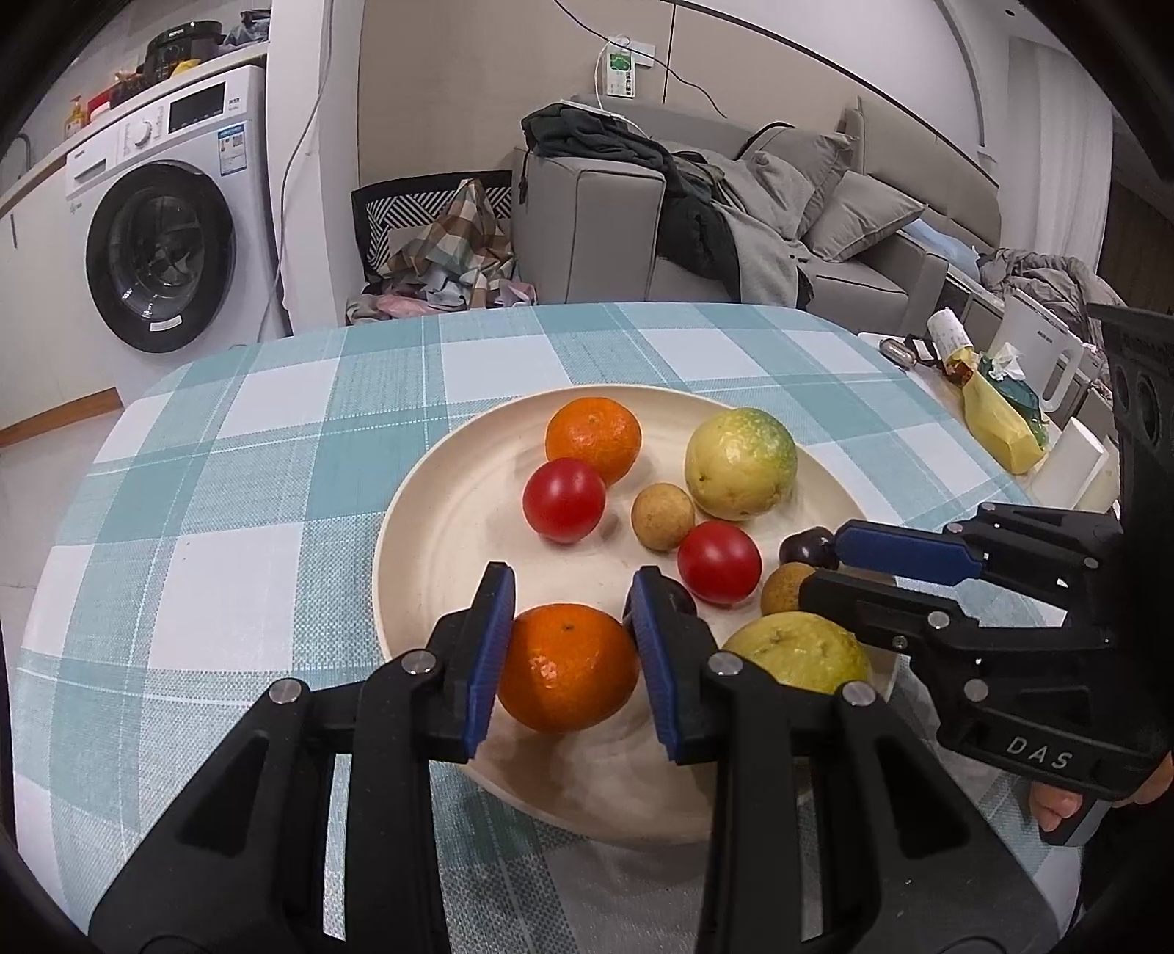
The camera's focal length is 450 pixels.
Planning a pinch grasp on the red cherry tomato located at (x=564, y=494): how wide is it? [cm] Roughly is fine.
3

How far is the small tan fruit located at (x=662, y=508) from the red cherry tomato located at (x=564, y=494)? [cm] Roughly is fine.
4

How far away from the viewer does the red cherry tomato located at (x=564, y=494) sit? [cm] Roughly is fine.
16

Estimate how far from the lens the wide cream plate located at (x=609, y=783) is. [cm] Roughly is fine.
11

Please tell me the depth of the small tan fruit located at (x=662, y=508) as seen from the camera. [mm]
163

